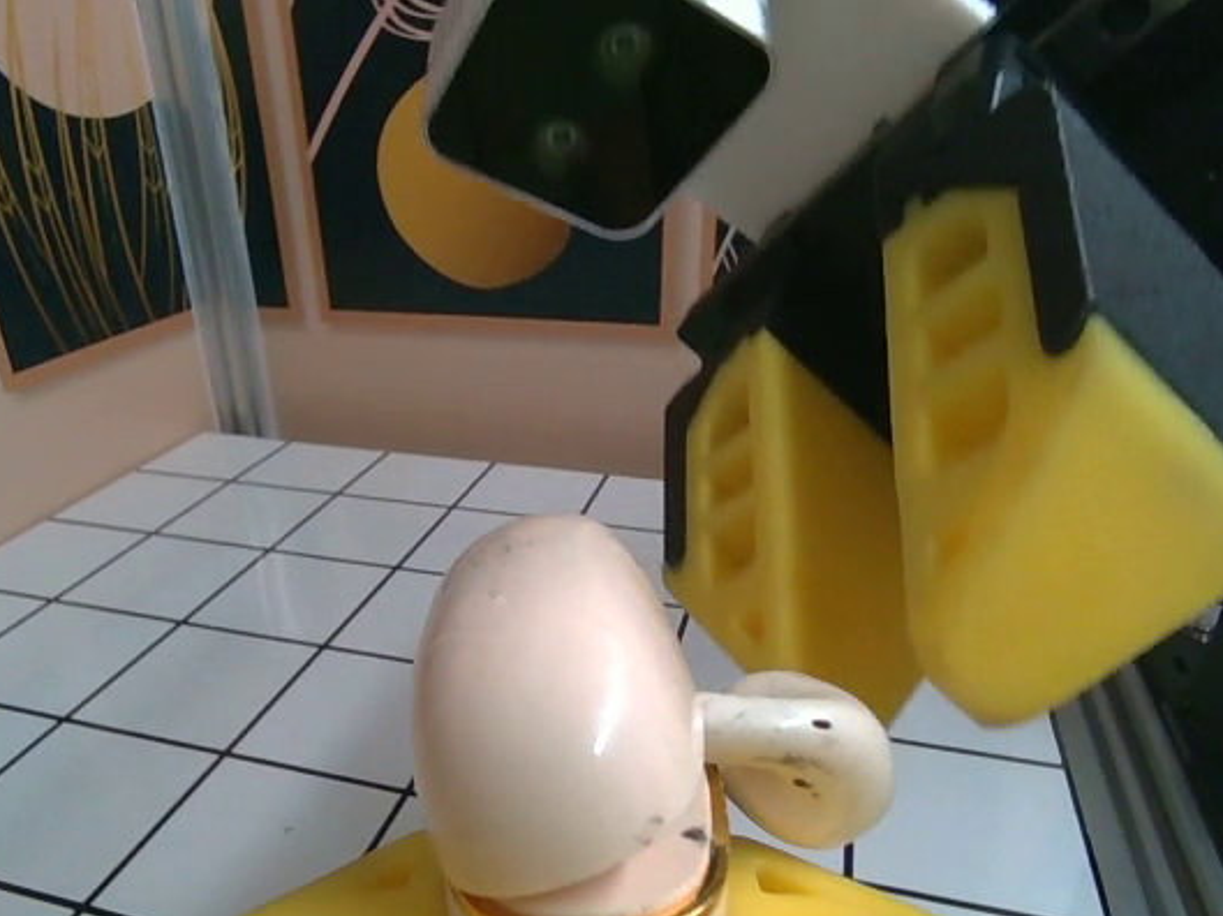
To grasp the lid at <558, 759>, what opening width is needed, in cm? About 2.2 centimeters.
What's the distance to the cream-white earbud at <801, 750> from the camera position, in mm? 76 millimeters from the camera.
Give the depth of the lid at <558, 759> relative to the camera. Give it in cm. I'd estimate 5.9 centimeters.
